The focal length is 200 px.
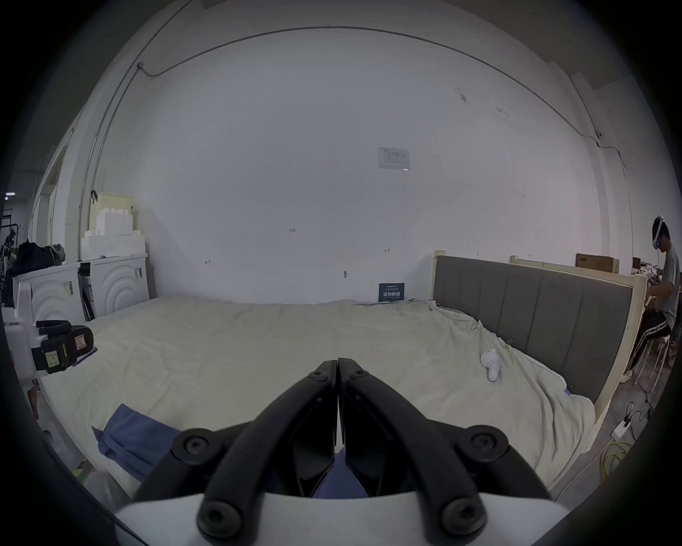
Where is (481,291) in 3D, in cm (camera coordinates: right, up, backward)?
(59.3, -7.5, -72.4)

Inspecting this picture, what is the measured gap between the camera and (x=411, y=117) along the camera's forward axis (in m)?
1.138

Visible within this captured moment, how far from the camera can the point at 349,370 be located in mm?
89

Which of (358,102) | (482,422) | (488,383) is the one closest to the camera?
(482,422)

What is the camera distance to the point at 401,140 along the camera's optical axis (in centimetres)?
116.7

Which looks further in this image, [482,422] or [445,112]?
[445,112]

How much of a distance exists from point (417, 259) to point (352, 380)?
4.316 ft

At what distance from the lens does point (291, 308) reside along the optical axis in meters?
1.100

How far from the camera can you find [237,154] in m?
1.136

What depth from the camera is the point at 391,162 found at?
1.192 m

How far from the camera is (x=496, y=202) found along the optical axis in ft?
4.106

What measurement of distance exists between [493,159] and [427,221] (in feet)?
3.039

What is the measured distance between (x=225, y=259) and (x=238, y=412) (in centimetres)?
112.9

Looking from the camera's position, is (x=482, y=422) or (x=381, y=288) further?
(x=381, y=288)

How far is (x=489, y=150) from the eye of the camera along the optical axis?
1.182 metres

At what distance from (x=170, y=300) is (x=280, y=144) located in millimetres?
1302

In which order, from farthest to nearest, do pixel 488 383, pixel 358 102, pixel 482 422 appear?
pixel 358 102
pixel 488 383
pixel 482 422

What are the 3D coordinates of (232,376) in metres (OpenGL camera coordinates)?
(-0.301, -0.284, -0.461)

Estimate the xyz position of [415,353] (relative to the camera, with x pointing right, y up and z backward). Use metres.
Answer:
(0.240, -0.257, -0.592)

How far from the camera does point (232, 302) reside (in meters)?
1.268

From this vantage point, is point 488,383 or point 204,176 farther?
point 204,176

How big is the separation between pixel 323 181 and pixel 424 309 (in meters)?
0.972

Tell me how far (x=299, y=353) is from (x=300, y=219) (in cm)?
85.8
